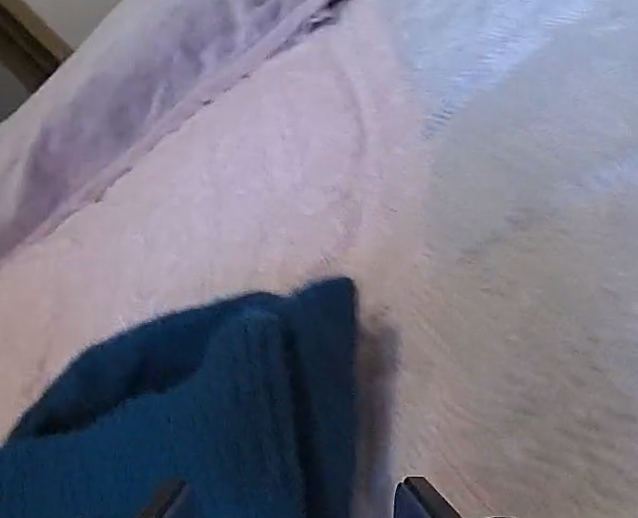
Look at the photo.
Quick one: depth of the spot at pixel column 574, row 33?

The z-distance from the camera to the spot at pixel column 574, row 33 is 32.1 cm.

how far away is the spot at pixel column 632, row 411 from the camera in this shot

The estimated depth of the spot at pixel column 632, row 411 from the camera is 17.2 cm.

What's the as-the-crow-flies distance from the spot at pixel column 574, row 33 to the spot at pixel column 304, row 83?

The distance of the spot at pixel column 574, row 33 from the spot at pixel column 304, row 83 is about 23.0 cm.

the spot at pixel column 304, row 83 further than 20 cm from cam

Yep.

